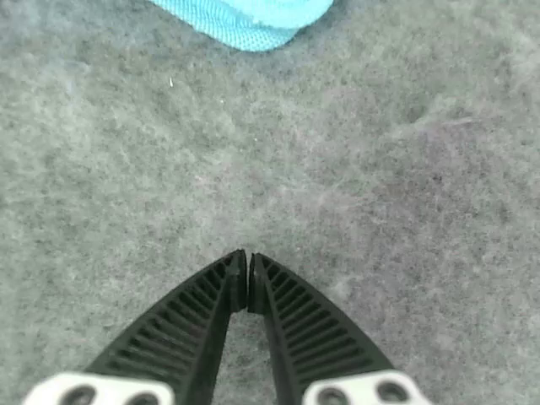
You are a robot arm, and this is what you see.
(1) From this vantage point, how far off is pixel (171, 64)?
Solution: About 13.7 centimeters
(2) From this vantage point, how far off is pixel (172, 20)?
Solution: About 13.8 centimeters
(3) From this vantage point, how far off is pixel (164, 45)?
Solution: About 13.7 centimeters
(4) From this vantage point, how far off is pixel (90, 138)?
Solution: About 13.1 centimeters
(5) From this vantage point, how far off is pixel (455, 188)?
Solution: About 14.9 centimeters
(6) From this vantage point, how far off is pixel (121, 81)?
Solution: About 13.4 centimeters
